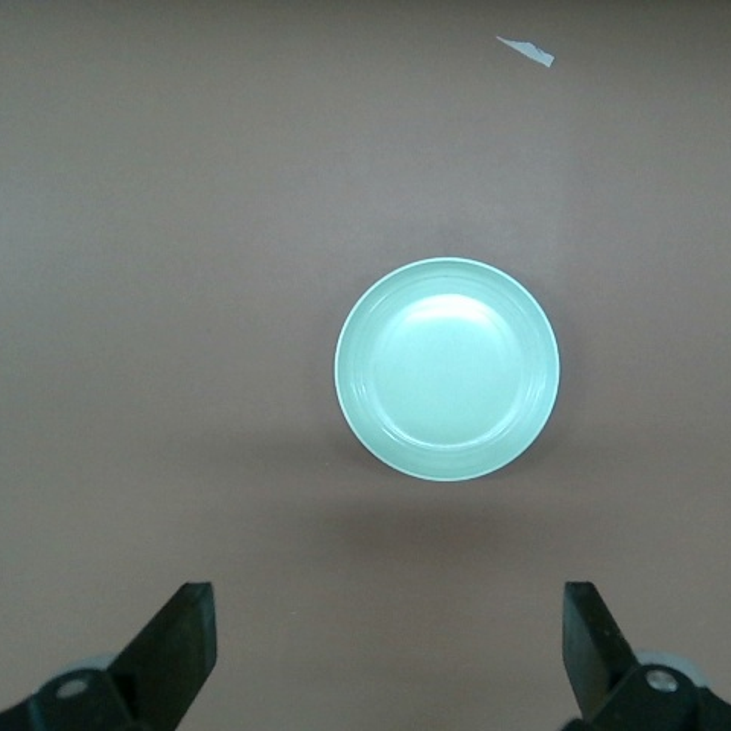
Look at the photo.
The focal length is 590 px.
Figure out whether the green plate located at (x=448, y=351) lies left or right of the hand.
Right
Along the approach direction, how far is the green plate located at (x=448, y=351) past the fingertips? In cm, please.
38 centimeters
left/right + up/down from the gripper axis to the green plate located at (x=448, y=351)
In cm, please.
Right: 3 centimeters, then up: 5 centimeters
